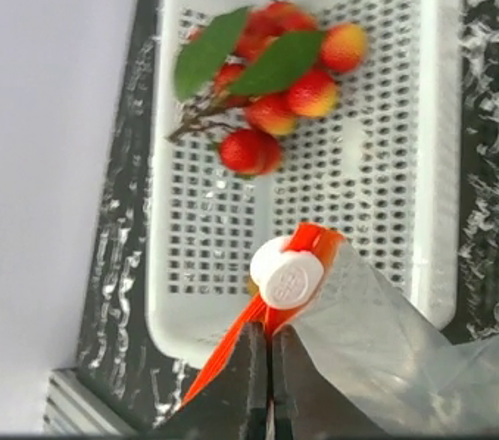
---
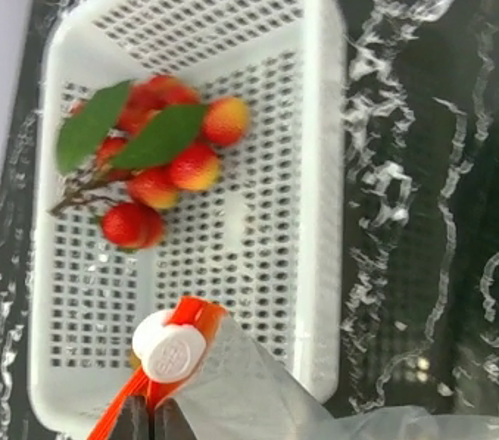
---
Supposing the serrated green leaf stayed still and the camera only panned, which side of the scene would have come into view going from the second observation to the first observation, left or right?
Left
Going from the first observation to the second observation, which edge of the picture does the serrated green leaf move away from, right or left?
Right
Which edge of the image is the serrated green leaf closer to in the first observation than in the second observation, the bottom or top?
Top
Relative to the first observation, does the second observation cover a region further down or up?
Up
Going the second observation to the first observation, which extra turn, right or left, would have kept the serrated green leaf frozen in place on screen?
Right
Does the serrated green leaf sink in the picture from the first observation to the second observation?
Yes
